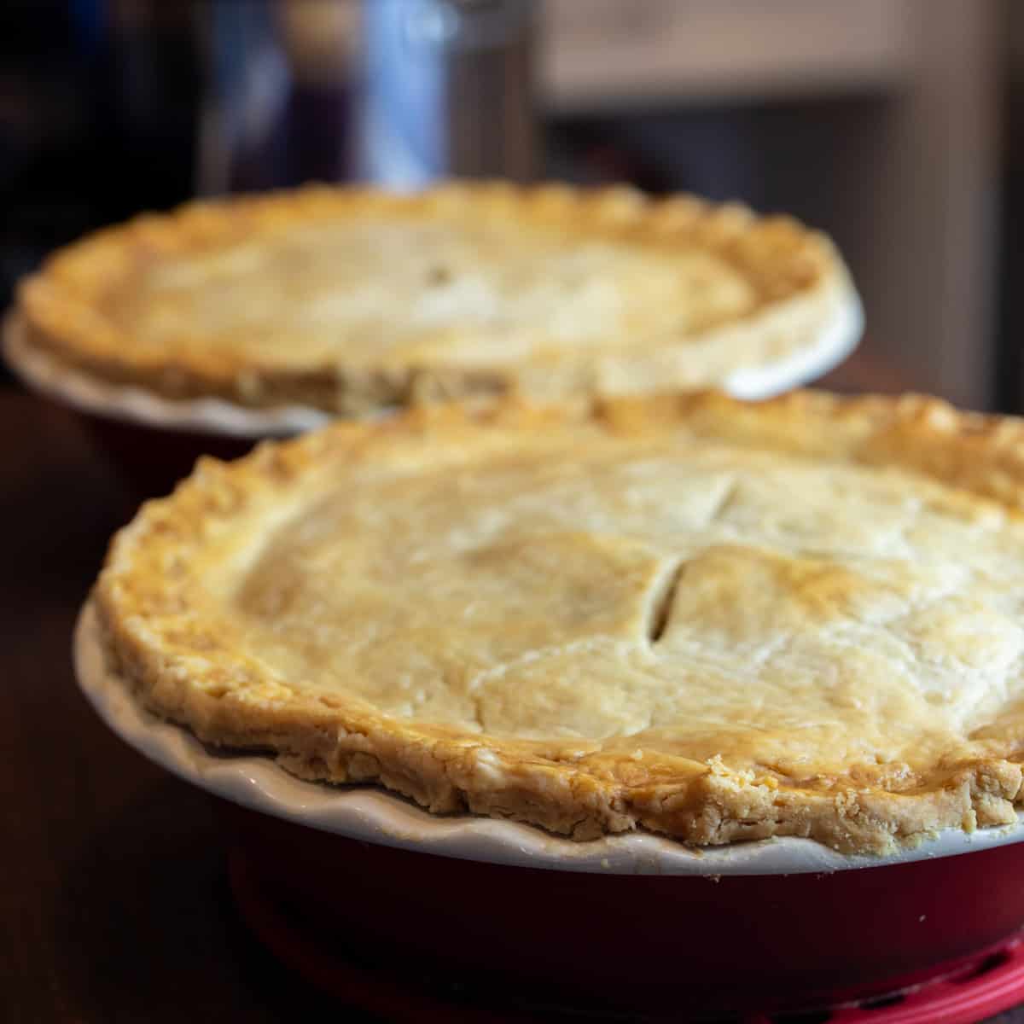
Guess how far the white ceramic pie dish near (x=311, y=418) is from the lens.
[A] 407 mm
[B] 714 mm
B
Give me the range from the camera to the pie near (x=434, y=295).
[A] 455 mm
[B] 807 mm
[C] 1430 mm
B
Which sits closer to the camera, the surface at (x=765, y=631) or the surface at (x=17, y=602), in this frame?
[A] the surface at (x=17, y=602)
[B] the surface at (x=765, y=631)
B
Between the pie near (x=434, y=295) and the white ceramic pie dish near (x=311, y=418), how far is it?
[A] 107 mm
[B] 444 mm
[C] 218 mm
A
